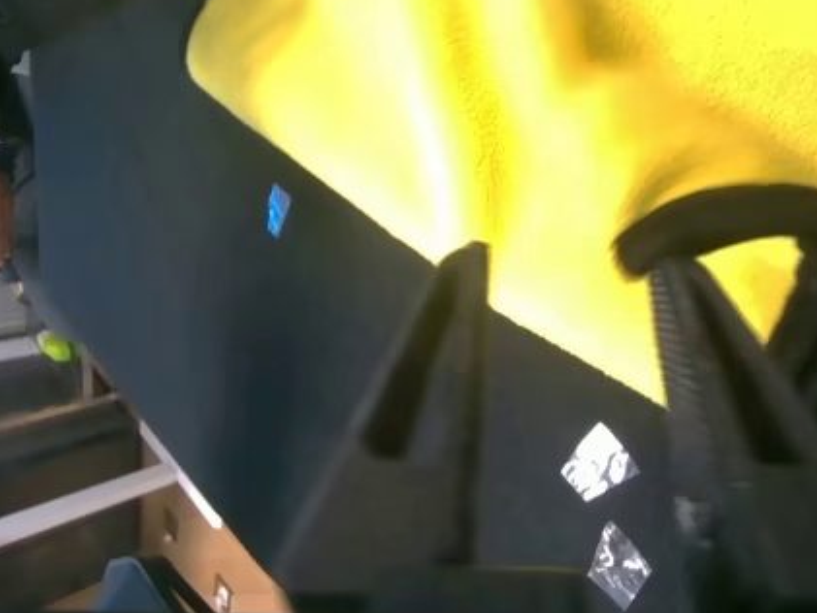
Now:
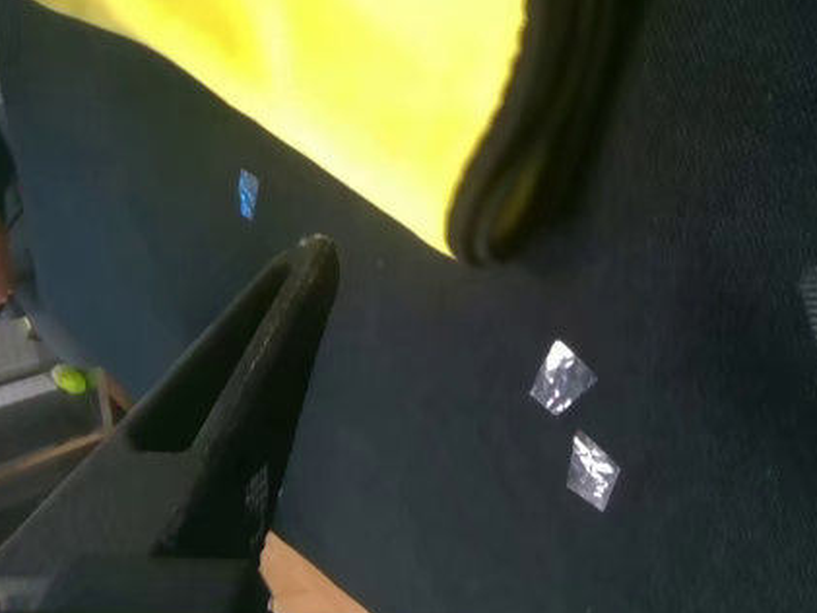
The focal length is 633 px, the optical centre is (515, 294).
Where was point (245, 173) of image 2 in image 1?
[277, 189]
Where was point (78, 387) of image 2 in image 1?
[62, 354]
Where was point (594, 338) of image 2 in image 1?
[642, 427]
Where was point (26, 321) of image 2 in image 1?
[19, 285]
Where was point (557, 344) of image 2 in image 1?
[599, 426]
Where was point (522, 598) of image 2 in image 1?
out of view
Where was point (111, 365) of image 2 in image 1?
[104, 357]
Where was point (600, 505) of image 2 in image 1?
[623, 603]
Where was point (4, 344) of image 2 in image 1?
out of view
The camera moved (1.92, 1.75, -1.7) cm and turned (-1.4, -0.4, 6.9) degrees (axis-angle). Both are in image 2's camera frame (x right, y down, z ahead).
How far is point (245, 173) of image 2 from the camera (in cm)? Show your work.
Match in image 1: (277, 189)
Lens distortion: small
Without the rotation = (277, 189) rotated by (1.4, 0.4, -6.9) degrees = (269, 203)
Shift in y = 203 - 173 = 30 px
Pixels from centre = 203 - 294 = -91 px
Depth = (focal length * move down - pixels from centre * move ahead) / shift = (633 * 1.75 - (-91) * (-1.7)) / 30 = (1107.75 - 154.7) / 30 = 953.05 / 30 = 31.8 cm
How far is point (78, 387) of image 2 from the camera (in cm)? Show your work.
Match in image 1: (62, 354)
Lens distortion: small
Without the rotation = (62, 354) rotated by (1.4, 0.4, -6.9) degrees = (79, 391)
Shift in y = 391 - 387 = 4 px, too small to triangulate
Depth by eye ~ 221.7 cm
